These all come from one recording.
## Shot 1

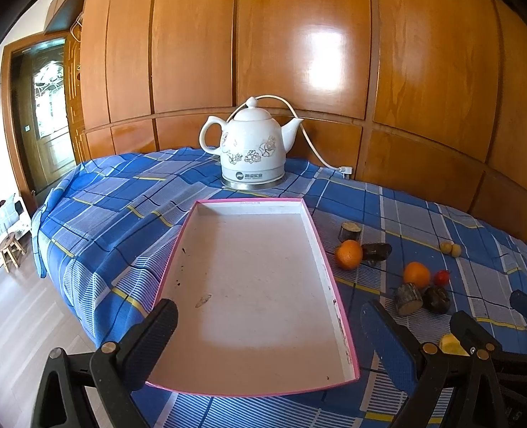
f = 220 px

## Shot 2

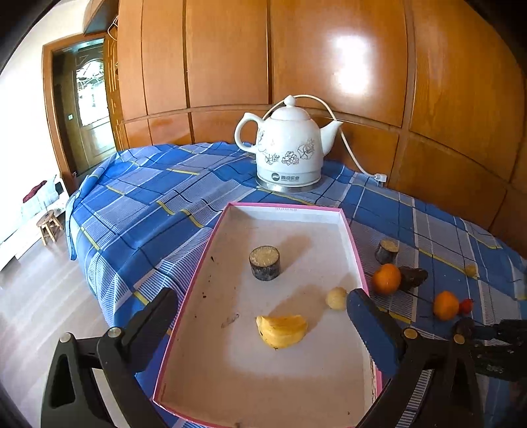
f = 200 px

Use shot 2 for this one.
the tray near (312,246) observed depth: 28.5 centimeters
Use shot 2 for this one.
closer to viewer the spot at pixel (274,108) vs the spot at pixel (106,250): the spot at pixel (106,250)
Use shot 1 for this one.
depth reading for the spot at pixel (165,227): 35.6 centimeters
